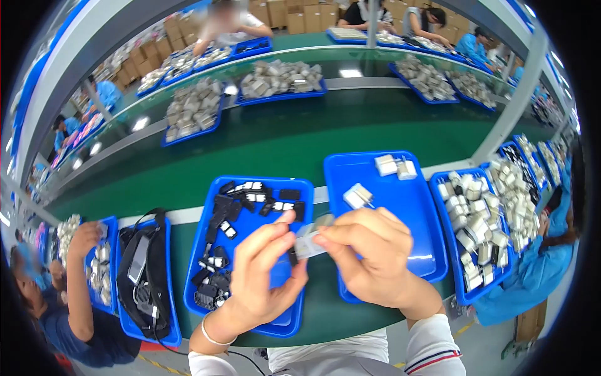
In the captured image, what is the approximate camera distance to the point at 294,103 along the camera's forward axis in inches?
27.20

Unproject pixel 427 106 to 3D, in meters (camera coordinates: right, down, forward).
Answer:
(0.582, -0.336, 0.627)

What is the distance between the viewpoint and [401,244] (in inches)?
4.90

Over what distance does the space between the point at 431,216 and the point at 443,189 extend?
0.081 m

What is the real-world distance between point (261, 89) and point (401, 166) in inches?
18.87

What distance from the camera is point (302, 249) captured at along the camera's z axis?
19.4 cm

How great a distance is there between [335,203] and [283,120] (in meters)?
0.413

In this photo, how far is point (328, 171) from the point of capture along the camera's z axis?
1.406 ft

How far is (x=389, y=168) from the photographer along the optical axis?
0.415m

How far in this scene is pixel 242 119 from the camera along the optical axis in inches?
26.11

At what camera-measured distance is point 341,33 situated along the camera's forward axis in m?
0.933

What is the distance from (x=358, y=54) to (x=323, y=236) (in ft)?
5.423

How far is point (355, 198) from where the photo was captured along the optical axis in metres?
0.394

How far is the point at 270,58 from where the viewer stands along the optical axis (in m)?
0.986

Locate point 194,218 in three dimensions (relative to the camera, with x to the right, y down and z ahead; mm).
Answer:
(-247, 85, 434)

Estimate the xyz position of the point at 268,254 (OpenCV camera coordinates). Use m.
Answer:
(-0.019, 0.054, 0.141)
